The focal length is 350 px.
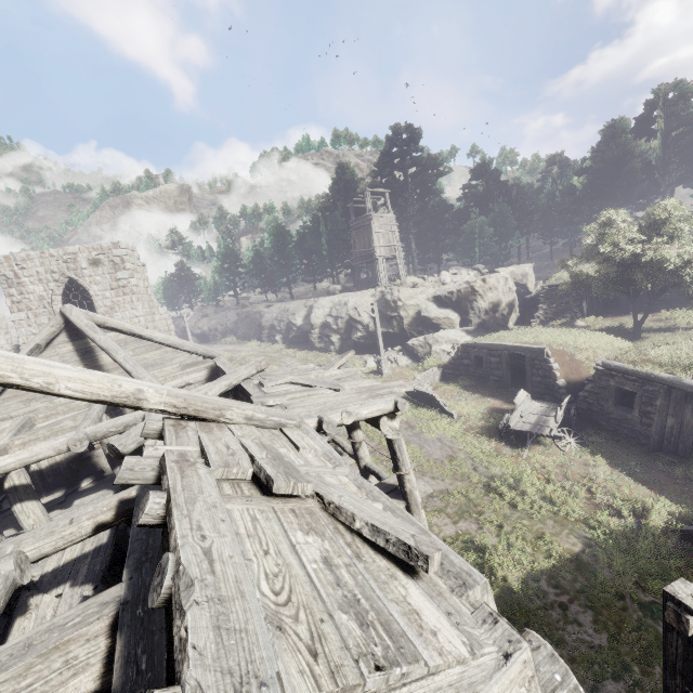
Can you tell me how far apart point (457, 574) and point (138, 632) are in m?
2.83

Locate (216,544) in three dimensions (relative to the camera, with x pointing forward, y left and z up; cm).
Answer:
(244, 92, -139)

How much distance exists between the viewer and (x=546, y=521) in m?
9.96

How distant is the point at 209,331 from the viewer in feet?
172

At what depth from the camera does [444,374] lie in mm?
21250

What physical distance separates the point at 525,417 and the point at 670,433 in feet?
14.7

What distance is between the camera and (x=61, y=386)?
4523mm

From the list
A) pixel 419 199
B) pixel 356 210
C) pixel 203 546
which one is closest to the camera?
pixel 203 546

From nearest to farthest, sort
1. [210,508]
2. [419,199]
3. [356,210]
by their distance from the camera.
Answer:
[210,508]
[419,199]
[356,210]

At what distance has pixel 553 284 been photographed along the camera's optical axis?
25.6 meters

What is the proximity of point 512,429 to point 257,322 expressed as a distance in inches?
1344

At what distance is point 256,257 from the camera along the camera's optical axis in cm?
6156

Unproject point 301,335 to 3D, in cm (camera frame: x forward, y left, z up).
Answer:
(3569, 463, 117)

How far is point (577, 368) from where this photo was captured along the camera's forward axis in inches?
626

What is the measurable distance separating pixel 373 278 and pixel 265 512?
102 ft

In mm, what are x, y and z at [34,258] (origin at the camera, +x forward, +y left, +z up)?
(17797, 16045, 4533)

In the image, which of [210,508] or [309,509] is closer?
[210,508]

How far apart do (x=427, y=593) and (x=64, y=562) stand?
8613mm

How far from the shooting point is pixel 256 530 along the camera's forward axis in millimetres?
2891

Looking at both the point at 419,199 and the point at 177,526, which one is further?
the point at 419,199

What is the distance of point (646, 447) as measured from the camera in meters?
12.6

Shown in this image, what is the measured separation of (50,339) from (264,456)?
11.9 meters

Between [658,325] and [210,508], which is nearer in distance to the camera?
[210,508]
